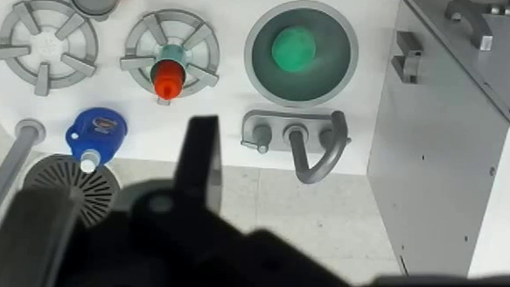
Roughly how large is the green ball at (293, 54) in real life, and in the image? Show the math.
Real size ≈ 6.7 cm
Endpoints: (293, 27), (293, 72)
Apparent size = 72 - 27 = 45 px
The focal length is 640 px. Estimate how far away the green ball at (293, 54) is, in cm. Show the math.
Depth = focal length * real size / apparent size = 640 * 6.7 / 45 = 95.3 cm
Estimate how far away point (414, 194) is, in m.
0.813
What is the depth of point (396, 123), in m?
0.896
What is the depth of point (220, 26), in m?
0.913
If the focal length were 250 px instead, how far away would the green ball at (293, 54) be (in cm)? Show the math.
Depth = focal length * real size / apparent size = 250 * 6.7 / 45 = 37.2 cm
